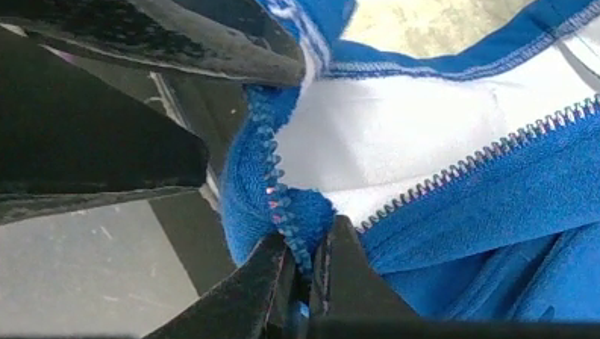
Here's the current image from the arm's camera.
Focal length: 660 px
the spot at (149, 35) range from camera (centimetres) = 9.5
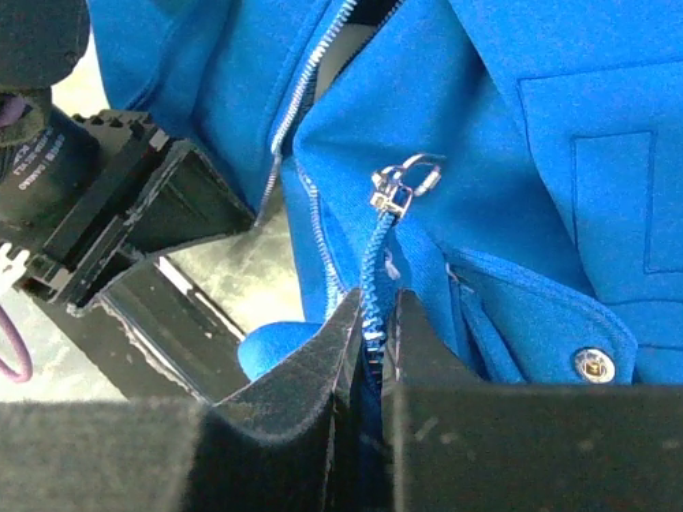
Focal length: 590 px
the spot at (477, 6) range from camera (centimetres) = 21.4
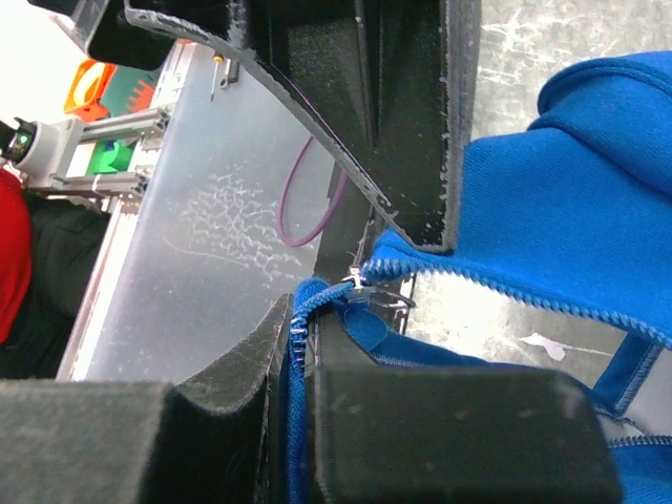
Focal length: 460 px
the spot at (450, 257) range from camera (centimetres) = 13.5
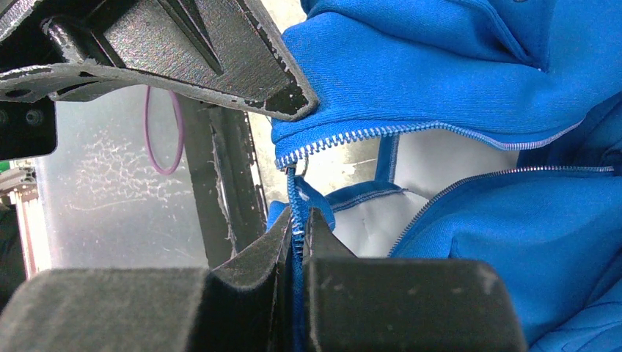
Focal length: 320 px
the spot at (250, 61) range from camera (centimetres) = 11.2
